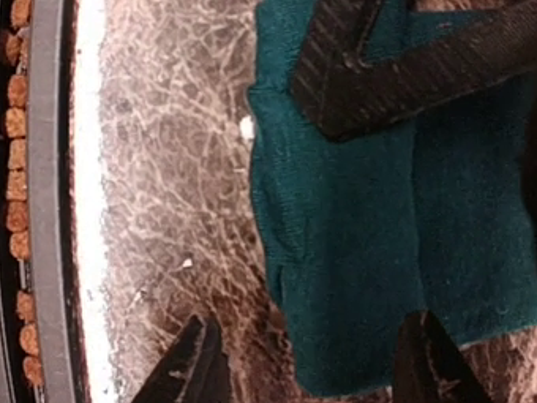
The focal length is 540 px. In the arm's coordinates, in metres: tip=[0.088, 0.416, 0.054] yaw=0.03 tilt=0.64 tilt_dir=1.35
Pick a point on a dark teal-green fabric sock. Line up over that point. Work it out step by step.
Dark teal-green fabric sock: pixel (401, 220)
Where the gripper would land: (285, 289)
Error right in the image ≈ 0.026 m
Error up in the image ≈ 0.014 m
Image right, in the arm's axes = (cos(yaw), sin(yaw)) = (cos(0.03), sin(0.03)) = (1.000, 0.030)
Image up, in the arm's axes = (-sin(yaw), cos(yaw)) = (-0.030, 1.000)
Move = error right * image right + error up * image up = 0.026 * (1.000, 0.030) + 0.014 * (-0.030, 1.000) = (0.026, 0.015) m
Target = tip + move = (0.088, 0.416) + (0.026, 0.015) = (0.114, 0.431) m
Length of the move = sqrt(0.026^2 + 0.015^2) = 0.030 m
Lined up already (within 0.02 m)? 0.030 >= 0.02, so no
